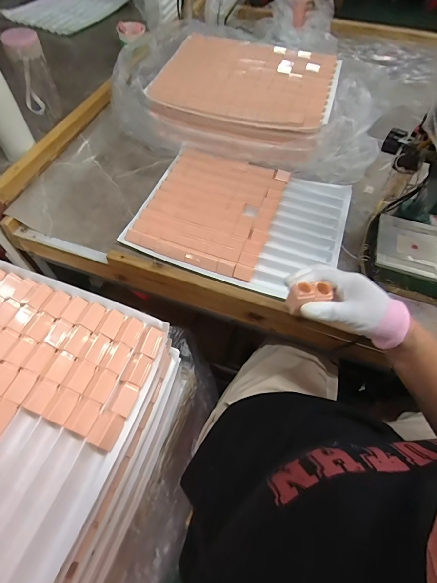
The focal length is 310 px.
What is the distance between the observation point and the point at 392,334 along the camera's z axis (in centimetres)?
36.0

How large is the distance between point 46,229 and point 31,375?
33.2 centimetres

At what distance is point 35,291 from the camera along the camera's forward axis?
1.430ft

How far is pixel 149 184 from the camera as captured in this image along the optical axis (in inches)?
26.56

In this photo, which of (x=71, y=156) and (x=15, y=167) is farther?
(x=71, y=156)

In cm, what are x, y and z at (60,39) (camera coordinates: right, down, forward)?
(-50.0, -79.5, 94.5)

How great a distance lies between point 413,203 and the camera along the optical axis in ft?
1.987

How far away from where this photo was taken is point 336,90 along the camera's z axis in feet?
2.275

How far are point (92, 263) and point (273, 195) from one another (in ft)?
1.252

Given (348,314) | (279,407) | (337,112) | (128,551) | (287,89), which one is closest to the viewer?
(348,314)

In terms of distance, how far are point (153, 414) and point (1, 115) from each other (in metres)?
0.623

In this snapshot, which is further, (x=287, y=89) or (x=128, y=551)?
(x=287, y=89)

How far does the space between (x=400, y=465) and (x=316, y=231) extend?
1.454 feet

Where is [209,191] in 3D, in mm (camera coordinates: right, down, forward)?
(-19, -210, 651)

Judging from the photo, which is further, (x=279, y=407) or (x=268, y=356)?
(x=268, y=356)

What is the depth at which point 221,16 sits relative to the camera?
2.667 feet

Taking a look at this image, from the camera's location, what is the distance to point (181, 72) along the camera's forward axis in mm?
637

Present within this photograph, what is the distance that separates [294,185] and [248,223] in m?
0.160

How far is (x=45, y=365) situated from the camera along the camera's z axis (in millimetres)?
383

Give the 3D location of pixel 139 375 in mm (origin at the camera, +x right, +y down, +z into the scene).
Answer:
(-98, 104, 383)

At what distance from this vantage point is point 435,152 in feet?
1.385

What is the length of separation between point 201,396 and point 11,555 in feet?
1.427

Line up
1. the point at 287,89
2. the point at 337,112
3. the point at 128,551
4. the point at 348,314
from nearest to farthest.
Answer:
the point at 348,314
the point at 128,551
the point at 287,89
the point at 337,112
